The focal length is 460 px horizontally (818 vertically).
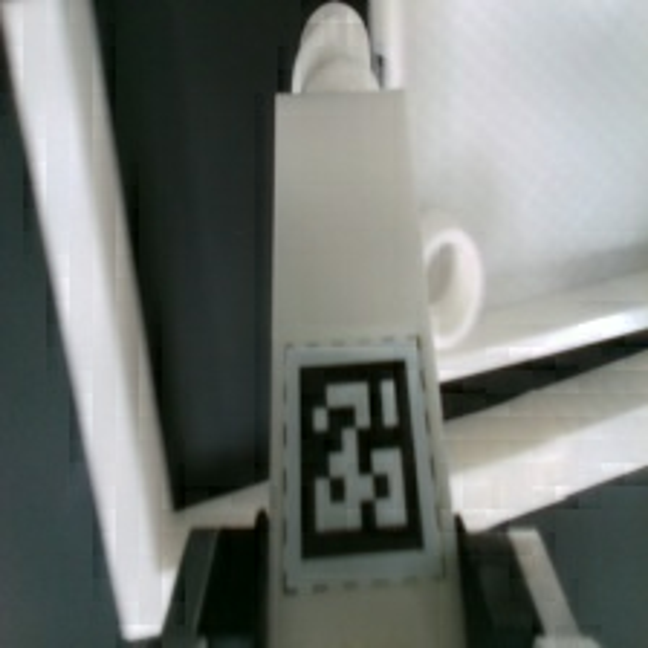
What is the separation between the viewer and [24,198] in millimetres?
210

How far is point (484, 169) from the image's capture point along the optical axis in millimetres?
228

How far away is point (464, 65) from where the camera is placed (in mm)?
217

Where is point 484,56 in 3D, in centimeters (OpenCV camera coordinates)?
(7.4, -7.0, 21.8)

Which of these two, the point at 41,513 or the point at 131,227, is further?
the point at 41,513

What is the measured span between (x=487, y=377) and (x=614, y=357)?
7.4 centimetres

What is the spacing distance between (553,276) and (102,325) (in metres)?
0.220

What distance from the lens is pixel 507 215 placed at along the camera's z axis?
0.234 m

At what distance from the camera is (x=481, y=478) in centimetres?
23.1

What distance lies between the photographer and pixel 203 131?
0.213m

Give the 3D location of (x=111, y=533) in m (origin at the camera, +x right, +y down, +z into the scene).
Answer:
(-0.101, 0.056, 0.213)

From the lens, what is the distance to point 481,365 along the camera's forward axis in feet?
0.714

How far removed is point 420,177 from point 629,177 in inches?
4.34

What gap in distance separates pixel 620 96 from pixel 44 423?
30.3 cm

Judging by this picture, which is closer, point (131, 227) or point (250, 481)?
point (131, 227)

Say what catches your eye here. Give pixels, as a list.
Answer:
- square white leg (348, 261)

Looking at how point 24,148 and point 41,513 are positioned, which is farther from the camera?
point 41,513

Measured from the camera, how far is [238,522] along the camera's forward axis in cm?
23.6
